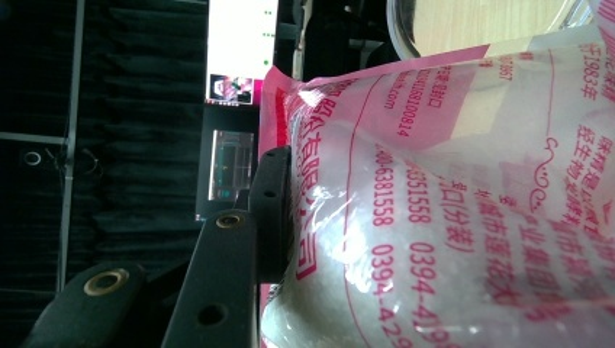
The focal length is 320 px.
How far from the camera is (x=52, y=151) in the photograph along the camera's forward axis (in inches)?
82.88

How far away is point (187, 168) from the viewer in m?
2.20

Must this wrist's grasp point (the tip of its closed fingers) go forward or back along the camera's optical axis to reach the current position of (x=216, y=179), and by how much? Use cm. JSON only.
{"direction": "forward", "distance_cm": 171.1}

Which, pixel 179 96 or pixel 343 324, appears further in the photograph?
pixel 179 96

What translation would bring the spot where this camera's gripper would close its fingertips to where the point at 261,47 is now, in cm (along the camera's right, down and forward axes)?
(-27.9, -75.1, 173.7)

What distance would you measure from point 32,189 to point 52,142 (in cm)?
34.2

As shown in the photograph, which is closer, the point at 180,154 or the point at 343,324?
the point at 343,324

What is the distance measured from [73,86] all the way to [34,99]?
0.26 meters

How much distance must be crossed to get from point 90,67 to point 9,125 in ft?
2.11

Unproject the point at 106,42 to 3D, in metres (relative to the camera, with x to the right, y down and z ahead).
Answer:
(-1.368, -0.896, 2.125)

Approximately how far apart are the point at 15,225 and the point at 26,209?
130mm

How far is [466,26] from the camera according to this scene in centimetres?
38.9

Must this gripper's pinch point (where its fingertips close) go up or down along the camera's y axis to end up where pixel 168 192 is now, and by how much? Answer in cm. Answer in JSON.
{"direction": "down", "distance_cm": 12.3}

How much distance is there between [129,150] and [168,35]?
0.84 m

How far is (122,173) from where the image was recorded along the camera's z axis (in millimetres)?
2161

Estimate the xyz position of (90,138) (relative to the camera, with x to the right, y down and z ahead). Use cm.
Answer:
(-147.9, -24.5, 213.1)

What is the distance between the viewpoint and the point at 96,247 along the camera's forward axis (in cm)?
216.1

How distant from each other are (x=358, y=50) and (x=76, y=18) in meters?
1.91

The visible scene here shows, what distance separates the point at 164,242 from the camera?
2.20 metres

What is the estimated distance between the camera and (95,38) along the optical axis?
83.37 inches

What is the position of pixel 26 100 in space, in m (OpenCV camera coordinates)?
(-1.868, -0.490, 2.079)

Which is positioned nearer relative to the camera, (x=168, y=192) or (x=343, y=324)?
(x=343, y=324)

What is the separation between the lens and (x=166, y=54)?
2.16m

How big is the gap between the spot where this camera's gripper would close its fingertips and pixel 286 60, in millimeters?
1928

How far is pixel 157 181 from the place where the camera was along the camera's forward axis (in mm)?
2183
